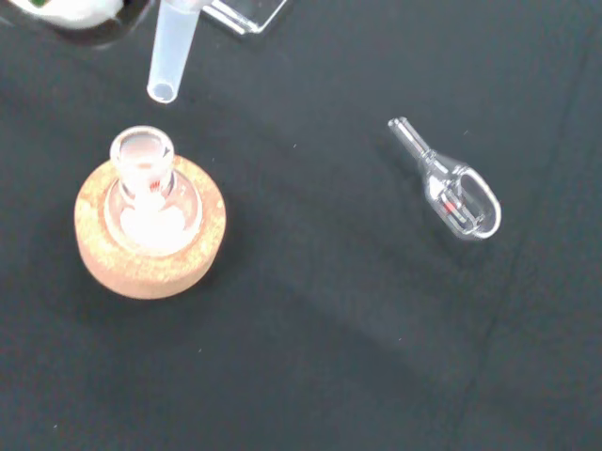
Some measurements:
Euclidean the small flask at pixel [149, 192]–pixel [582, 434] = 30.6 centimetres
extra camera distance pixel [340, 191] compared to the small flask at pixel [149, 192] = 12.2 centimetres
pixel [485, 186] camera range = 39.9 centimetres
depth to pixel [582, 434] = 36.7 centimetres
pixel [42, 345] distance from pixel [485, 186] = 29.3 centimetres
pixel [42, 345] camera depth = 29.9 centimetres
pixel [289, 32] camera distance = 43.4 centimetres
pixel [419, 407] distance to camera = 34.3 centimetres
